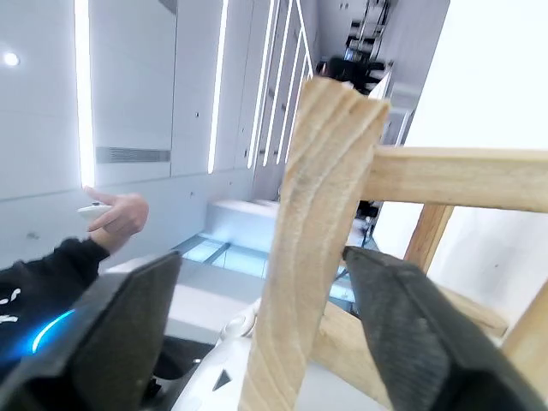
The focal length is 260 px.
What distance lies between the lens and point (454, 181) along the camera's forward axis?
0.10m

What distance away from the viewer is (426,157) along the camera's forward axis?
97 mm

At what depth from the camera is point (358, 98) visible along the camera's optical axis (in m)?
0.09

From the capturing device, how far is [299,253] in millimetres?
103

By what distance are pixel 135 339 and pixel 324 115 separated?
90 mm

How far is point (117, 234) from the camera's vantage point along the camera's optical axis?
1.847 feet

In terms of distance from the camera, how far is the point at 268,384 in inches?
4.44

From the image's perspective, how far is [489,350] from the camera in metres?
0.05

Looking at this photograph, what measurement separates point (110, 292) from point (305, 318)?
0.07 metres

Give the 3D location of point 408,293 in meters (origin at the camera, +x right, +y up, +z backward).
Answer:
(0.035, -0.016, -0.065)

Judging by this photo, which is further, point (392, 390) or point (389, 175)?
point (389, 175)

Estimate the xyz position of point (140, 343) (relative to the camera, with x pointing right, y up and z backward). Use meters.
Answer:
(-0.035, -0.032, -0.071)

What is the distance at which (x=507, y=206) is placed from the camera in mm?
99

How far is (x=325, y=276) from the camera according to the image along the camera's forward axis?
0.335 ft

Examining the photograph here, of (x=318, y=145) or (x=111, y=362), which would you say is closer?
(x=111, y=362)

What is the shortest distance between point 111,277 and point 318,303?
2.88 inches

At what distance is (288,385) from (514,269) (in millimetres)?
208

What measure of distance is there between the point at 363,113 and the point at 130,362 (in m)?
0.10

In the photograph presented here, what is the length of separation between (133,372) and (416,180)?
111mm

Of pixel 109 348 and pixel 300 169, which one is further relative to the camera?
pixel 300 169

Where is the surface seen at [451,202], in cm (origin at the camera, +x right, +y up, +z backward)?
(6.9, 1.0, -9.9)
